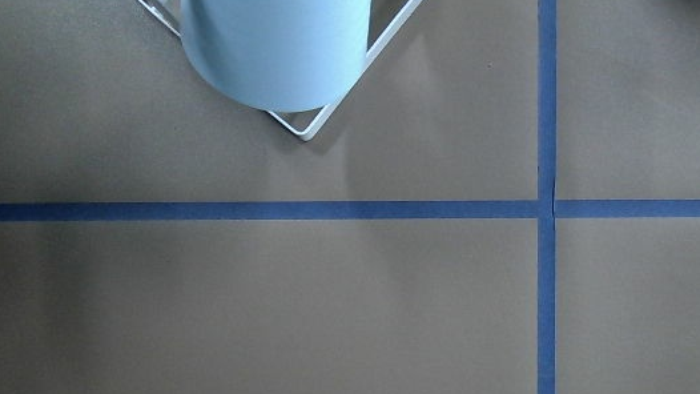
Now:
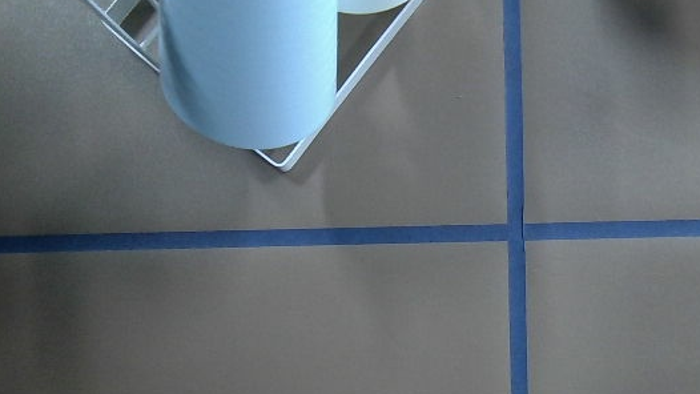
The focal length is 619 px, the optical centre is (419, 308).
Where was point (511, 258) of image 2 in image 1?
[541, 236]
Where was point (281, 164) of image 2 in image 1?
[302, 132]
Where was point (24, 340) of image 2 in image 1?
[32, 312]
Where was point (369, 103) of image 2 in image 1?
[395, 70]
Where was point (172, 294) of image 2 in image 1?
[186, 268]
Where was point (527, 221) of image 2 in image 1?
[559, 197]
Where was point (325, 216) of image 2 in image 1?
[347, 188]
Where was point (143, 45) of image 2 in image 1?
[162, 0]
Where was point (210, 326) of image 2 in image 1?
[226, 302]
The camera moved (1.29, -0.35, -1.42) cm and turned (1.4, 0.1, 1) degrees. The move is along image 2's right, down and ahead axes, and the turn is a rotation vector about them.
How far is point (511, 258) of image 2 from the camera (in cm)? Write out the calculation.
In image 1: (541, 236)
Lens distortion: small
Corrected for the turn = (541, 236) rotated by (-1.4, -0.1, -1) degrees = (538, 249)
Shift in x = 538 − 511 = 27 px
Pixels from centre = 538 − 419 = 119 px
Depth = (focal length × move right − pixels from centre × move ahead) / shift = (619 × 1.29 − 119 × (-1.42)) / 27 = (798.51 − (-168.98)) / 27 = 967.49 / 27 = 35.8 cm
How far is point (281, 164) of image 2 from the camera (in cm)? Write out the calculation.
In image 1: (302, 132)
Lens distortion: small
Corrected for the turn = (302, 132) rotated by (-1.4, -0.1, -1) degrees = (299, 150)
Shift in x = 299 − 281 = 18 px
Pixels from centre = 299 − 419 = -120 px
Depth = (focal length × move right − pixels from centre × move ahead) / shift = (619 × 1.29 − (-120) × (-1.42)) / 18 = (798.51 − 170.4) / 18 = 628.11 / 18 = 34.9 cm
